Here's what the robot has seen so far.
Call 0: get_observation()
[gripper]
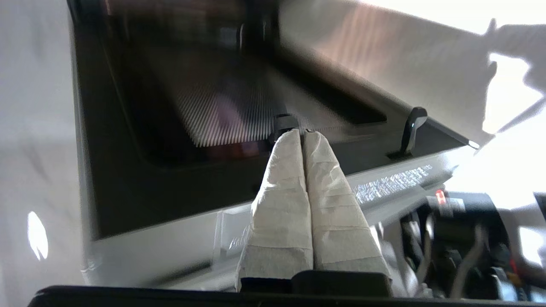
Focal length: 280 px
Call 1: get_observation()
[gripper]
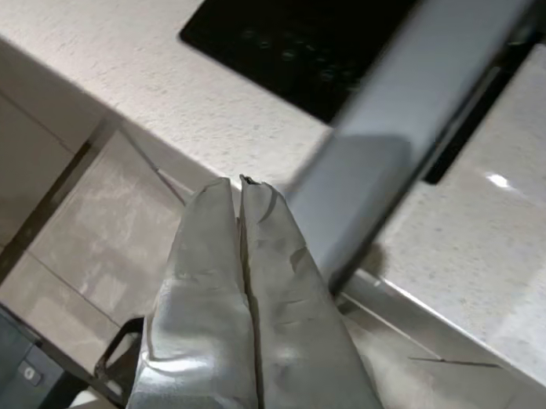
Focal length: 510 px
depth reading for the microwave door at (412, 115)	22 cm
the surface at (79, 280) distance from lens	126 cm
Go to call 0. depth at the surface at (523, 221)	71 cm
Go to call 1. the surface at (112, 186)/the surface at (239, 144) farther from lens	The surface at (112, 186)
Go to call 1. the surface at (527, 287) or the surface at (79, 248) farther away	The surface at (79, 248)
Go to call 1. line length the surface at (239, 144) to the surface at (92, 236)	89 cm
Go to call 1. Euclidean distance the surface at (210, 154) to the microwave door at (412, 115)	32 cm
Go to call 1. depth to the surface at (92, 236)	127 cm
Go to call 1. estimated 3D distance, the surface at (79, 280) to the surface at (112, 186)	26 cm
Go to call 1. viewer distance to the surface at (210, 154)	51 cm
